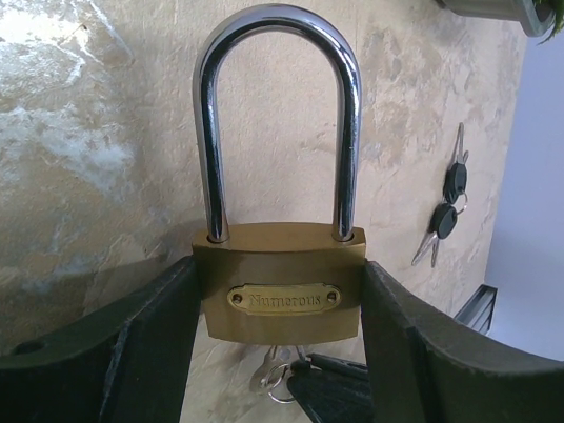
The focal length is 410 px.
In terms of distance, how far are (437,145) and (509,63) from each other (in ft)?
0.686

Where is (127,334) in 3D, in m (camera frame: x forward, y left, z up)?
(0.085, 0.031, -0.025)

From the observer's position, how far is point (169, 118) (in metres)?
0.136

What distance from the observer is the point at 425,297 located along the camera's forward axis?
38.5 cm

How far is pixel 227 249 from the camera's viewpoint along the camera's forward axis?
0.438 feet

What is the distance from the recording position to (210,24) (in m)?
0.139

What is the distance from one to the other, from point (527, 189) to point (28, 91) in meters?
0.605

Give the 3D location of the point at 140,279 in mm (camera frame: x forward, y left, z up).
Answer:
(141, 48, -23)

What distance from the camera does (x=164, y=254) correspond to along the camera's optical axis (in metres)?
0.147

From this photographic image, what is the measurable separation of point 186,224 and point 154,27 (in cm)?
6.6

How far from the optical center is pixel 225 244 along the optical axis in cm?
13.6

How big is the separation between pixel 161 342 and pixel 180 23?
96 millimetres

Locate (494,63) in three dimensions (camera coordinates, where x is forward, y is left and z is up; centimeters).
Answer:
(39.5, -21.3, 14.8)

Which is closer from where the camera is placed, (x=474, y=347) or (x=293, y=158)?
(x=474, y=347)

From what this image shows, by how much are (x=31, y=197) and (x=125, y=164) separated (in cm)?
2.7

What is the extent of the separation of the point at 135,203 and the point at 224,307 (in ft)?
0.152

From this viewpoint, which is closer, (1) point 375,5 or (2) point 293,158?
(2) point 293,158

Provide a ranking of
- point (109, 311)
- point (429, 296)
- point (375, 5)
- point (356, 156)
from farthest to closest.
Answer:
point (429, 296), point (375, 5), point (356, 156), point (109, 311)

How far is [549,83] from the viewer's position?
505 mm

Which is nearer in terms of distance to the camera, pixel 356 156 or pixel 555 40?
pixel 356 156

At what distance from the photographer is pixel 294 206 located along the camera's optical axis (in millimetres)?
198

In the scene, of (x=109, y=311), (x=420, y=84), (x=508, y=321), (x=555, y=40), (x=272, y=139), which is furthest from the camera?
(x=508, y=321)

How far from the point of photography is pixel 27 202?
0.110m
